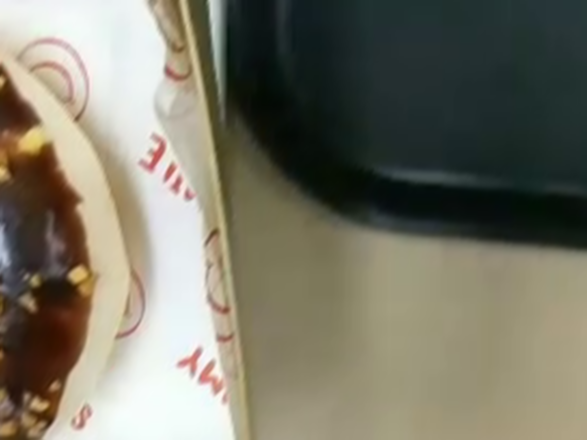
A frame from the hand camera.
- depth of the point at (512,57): 22.1 cm.
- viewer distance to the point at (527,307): 23.9 cm.
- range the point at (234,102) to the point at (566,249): 11.0 cm.
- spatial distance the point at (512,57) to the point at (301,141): 6.9 cm.
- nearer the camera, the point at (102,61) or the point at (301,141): The point at (102,61).
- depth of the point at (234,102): 23.7 cm.
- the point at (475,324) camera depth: 24.3 cm.
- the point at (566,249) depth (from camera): 22.7 cm.
